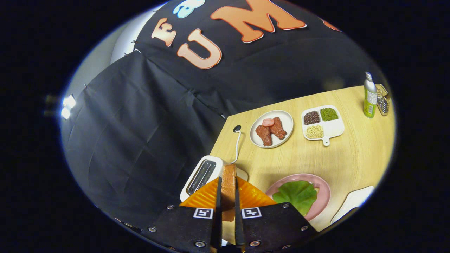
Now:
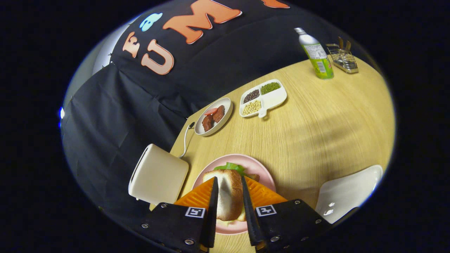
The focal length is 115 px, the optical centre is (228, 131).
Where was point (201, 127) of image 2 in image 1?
[257, 137]
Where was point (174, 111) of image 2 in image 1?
[210, 107]
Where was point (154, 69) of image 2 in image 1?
[194, 61]
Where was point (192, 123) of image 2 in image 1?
[237, 127]
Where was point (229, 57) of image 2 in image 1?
[286, 66]
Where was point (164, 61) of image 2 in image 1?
[208, 55]
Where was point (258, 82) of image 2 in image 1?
[313, 101]
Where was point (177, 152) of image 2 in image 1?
[222, 155]
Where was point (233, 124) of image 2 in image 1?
[295, 143]
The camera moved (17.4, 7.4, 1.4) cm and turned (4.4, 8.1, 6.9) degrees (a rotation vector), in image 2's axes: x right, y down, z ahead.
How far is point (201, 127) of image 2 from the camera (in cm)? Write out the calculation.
In image 1: (257, 137)
Lens distortion: small
Without the rotation = (257, 137) rotated by (-4.4, -8.1, -6.9) degrees = (241, 143)
Shift in x = 241 − 201 = 40 px
Pixels from centre = 241 − 228 = 13 px
Depth = (focal length × move right − pixels from centre × move ahead) ÷ shift = (115 × 17.4 − 13 × 1.4) ÷ 40 = (2001 − 18.2) ÷ 40 = 1982.8 ÷ 40 = 49.6 cm
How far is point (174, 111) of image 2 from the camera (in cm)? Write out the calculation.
In image 1: (210, 107)
Lens distortion: too large to triangulate
Estimated depth ≈ 99.9 cm
